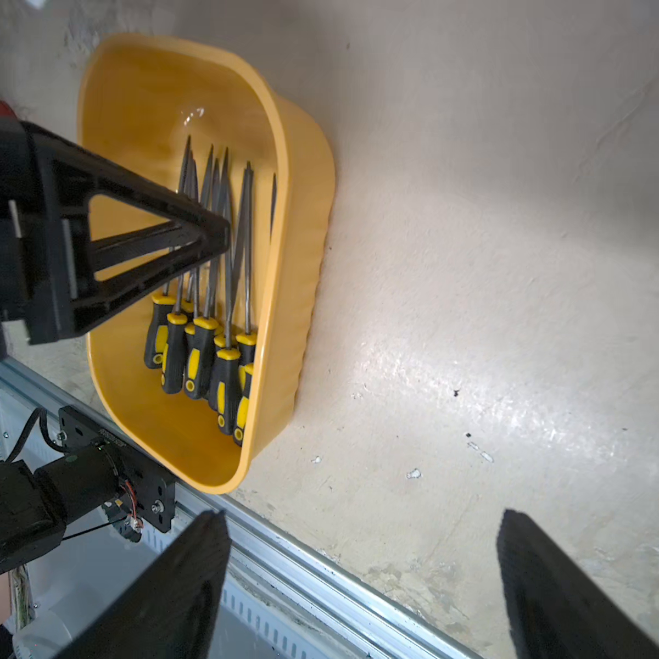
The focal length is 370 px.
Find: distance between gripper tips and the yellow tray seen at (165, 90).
289mm.
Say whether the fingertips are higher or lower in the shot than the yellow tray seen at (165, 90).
Lower.
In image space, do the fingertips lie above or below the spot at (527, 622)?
Above.
